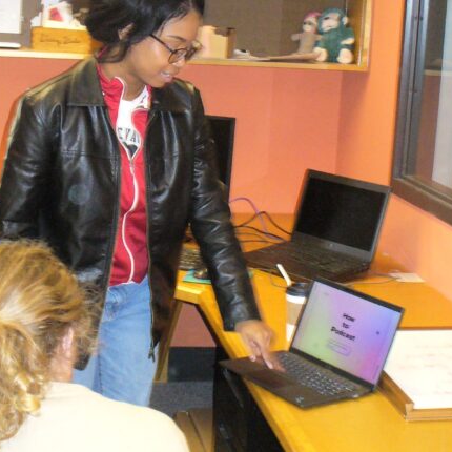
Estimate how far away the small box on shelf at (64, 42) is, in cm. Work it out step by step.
Opposite edges: (30, 40), (98, 44)
True span ≈ 22.6 cm
Span in the image = √((98 - 30)² + (44 - 40)²) = 68 px
Focal length ≈ 950 px
Distance = focal length × true span / span in the image = 950 × 22.6 / 68 = 315.7 cm
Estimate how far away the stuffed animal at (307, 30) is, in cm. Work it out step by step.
Opposite edges: (309, 12), (305, 53)
True span ≈ 14.4 cm
Span in the image = √((309 - 305)² + (53 - 12)²) = 41 px
Distance = focal length × true span / span in the image = 950 × 14.4 / 41 = 333.7 cm
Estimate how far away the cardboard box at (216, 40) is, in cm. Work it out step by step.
Opposite edges: (198, 41), (234, 41)
True span ≈ 12.2 cm
Span in the image = 234 - 198 = 36 px
Distance = focal length × true span / span in the image = 950 × 12.2 / 36 = 321.9 cm
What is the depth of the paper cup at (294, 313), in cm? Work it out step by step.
Opposite edges: (304, 282), (286, 340)
True span ≈ 15.3 cm
Span in the image = √((304 - 286)² + (340 - 282)²) = 61 px
Distance = focal length × true span / span in the image = 950 × 15.3 / 61 = 238.3 cm
